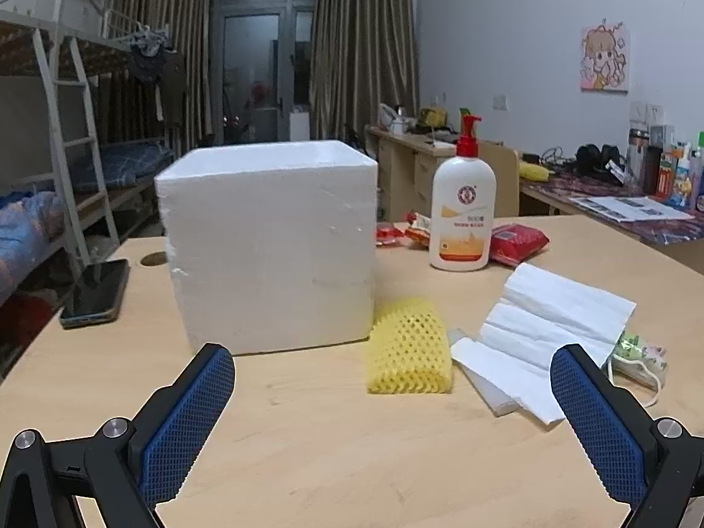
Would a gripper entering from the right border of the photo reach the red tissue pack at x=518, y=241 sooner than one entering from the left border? yes
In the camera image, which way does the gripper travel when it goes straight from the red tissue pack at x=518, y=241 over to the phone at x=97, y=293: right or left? left
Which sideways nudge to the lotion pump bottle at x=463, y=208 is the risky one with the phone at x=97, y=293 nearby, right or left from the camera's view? left
